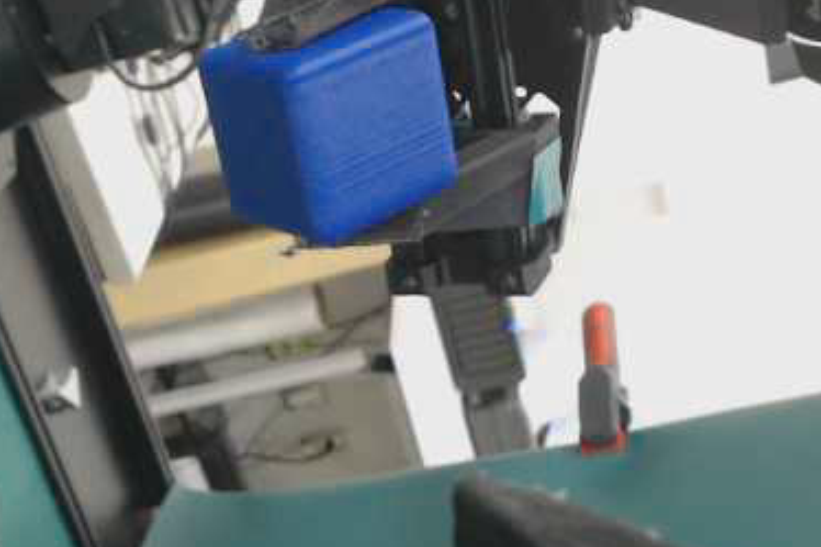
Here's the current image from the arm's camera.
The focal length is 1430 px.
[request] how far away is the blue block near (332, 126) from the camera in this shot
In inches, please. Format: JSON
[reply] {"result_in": 11.8}
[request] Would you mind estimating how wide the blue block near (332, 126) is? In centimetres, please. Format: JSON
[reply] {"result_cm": 5.1}
